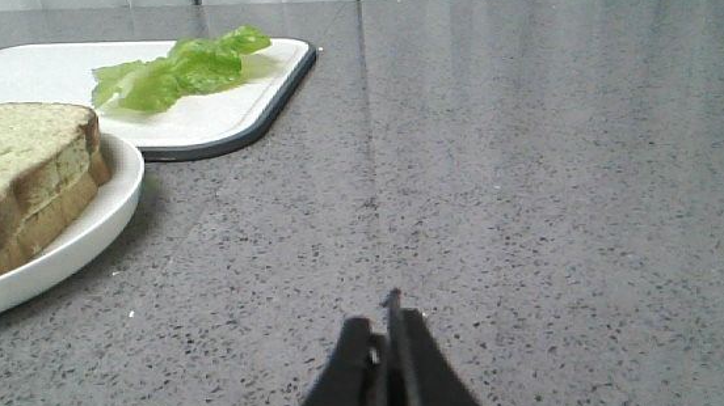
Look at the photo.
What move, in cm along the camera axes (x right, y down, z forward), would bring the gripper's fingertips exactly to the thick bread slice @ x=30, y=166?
(-15.6, -4.1, 17.4)
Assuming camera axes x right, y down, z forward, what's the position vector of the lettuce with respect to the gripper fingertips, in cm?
(-13.0, -12.2, 36.1)
